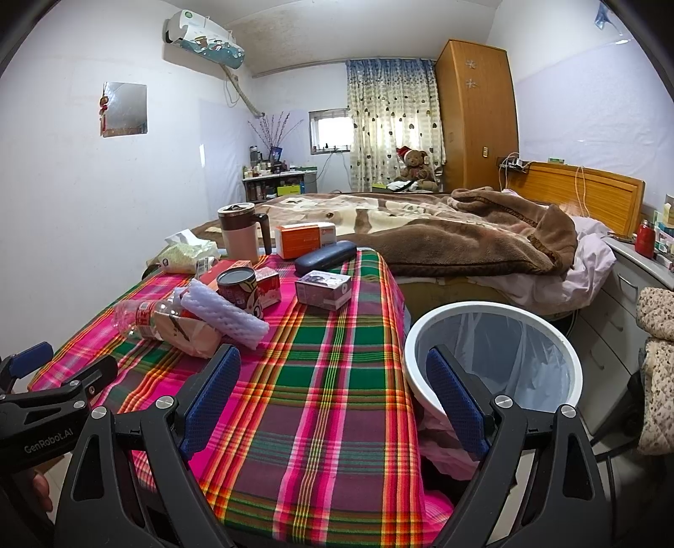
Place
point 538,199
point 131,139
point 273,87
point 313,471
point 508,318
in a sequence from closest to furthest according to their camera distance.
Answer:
point 313,471 → point 508,318 → point 131,139 → point 538,199 → point 273,87

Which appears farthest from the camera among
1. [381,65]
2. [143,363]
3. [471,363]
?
[381,65]

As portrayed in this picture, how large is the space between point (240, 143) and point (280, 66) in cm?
112.5

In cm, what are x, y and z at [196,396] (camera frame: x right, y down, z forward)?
(-4.6, 4.0, 7.3)

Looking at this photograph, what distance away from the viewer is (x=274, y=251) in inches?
25.53

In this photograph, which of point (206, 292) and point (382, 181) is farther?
point (382, 181)

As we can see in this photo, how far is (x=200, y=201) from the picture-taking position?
6.287 feet

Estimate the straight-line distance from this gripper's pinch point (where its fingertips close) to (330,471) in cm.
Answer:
11.4

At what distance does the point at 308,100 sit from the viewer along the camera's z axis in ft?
8.025

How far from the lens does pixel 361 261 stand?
0.535 meters

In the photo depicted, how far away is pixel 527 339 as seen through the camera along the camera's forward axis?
301mm

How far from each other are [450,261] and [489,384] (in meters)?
0.429

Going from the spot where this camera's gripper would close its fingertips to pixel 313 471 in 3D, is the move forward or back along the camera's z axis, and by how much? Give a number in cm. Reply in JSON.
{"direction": "forward", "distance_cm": 3.0}

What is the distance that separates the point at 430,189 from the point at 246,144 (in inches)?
80.54

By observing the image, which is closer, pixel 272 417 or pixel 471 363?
pixel 272 417

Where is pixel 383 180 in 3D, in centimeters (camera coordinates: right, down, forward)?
(57.6, -108.5, 265.5)

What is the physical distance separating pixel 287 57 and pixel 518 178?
2646mm

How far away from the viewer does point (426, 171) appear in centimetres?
237.2

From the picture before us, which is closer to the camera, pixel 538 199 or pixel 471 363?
pixel 471 363

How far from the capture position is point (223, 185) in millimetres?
2217

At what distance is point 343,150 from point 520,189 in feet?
6.217

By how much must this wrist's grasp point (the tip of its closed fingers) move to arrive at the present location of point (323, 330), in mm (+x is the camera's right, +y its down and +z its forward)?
(-10, 30, 205)

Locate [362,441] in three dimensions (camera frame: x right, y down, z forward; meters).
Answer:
(0.027, 0.134, 0.183)

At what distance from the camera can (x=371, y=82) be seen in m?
2.195

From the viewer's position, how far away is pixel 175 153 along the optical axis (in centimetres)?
152.6

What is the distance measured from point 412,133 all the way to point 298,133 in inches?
50.29

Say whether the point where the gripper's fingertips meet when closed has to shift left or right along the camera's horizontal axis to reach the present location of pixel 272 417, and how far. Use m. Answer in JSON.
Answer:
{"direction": "left", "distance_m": 0.054}
